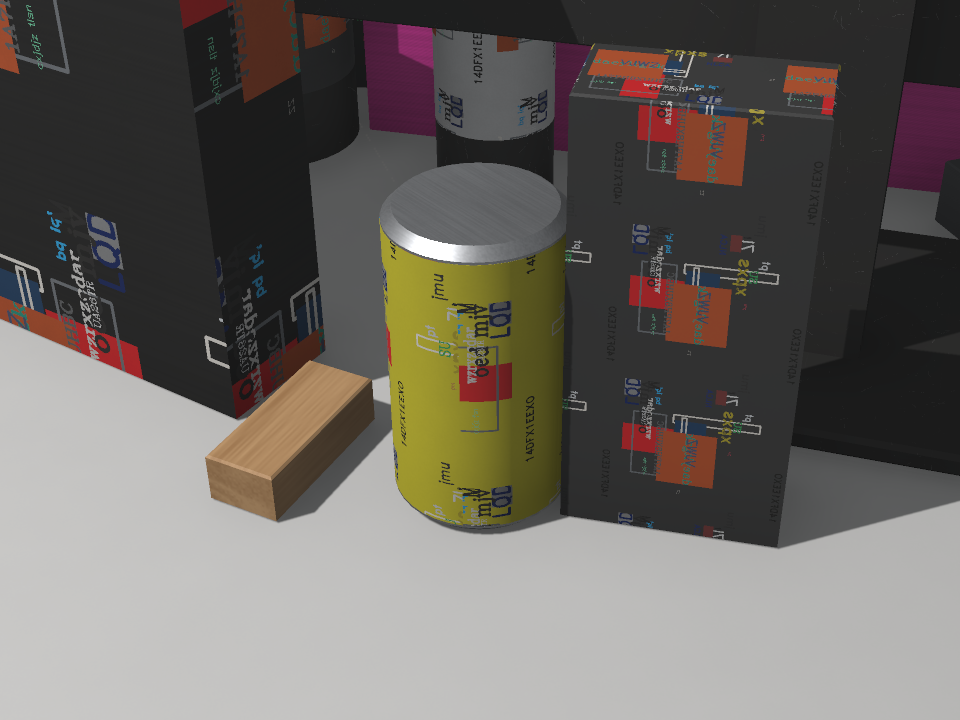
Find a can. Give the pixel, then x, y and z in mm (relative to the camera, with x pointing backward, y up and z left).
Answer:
(475, 341), at (-499, 6, 2)

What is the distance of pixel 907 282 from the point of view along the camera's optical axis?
0.67 metres

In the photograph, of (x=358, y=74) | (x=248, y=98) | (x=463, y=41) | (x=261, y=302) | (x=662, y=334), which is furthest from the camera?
(x=358, y=74)

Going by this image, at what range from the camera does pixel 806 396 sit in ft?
1.97

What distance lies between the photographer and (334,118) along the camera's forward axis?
31.18 inches

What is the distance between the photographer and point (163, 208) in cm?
56.7

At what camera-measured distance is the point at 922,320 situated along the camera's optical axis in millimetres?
645

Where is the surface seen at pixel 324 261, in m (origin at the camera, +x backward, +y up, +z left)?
(-0.712, 0.047, 0.074)

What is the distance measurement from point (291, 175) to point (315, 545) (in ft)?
0.49

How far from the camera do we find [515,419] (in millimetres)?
522

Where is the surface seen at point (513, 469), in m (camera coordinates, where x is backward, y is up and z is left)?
(-0.534, -0.039, -0.012)

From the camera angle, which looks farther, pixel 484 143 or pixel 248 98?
pixel 484 143

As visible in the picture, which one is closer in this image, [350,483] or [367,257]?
[350,483]

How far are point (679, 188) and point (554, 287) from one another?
0.06 meters

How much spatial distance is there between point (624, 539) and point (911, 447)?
0.395 feet

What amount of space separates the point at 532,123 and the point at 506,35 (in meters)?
0.11

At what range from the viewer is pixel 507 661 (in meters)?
0.50

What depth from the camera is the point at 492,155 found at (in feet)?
2.39
